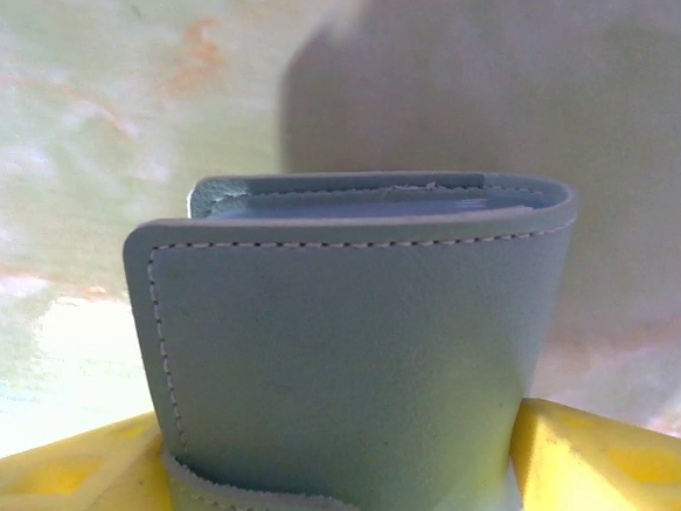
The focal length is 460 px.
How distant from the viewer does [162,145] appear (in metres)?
0.089

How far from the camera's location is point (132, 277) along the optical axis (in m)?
0.063

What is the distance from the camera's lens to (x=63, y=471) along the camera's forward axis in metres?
0.072

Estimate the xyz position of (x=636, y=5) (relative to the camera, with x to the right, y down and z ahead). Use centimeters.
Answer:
(5.6, -4.8, 8.4)

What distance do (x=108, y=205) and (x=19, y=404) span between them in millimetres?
56

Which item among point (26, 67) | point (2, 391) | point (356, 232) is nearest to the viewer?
point (356, 232)

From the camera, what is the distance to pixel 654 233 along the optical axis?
100 millimetres

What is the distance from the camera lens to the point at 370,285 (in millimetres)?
63

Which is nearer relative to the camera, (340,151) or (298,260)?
(298,260)

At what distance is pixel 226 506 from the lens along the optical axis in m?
0.072

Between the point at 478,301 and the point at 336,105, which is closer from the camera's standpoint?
the point at 478,301

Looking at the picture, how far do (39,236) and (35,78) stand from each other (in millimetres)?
32

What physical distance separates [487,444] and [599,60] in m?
0.076

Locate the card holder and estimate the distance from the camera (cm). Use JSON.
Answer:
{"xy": [352, 363], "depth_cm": 6.7}

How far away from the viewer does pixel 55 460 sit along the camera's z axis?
0.072m

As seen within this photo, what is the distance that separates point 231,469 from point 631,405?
0.102 meters

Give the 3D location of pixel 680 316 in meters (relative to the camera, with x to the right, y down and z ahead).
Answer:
(0.082, 0.015, 0.108)

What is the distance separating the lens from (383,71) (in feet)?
0.284
